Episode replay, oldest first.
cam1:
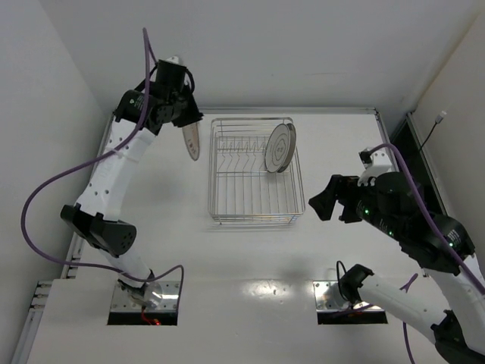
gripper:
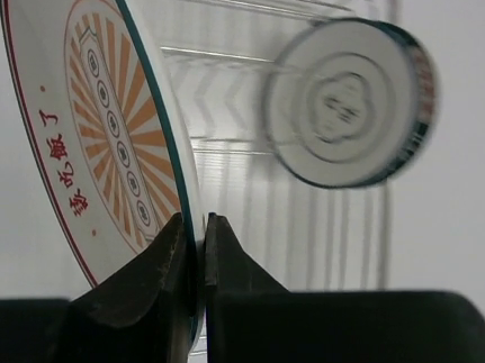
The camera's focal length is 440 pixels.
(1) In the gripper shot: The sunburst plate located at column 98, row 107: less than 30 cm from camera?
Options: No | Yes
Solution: Yes
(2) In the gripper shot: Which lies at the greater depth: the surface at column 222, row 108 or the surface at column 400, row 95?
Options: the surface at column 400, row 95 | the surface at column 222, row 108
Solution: the surface at column 222, row 108
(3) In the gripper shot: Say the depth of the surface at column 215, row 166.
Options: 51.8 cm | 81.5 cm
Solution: 51.8 cm
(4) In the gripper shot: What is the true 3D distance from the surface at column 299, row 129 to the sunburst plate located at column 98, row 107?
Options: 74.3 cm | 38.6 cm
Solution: 38.6 cm
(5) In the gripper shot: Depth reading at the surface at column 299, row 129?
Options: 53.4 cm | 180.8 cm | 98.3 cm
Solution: 53.4 cm
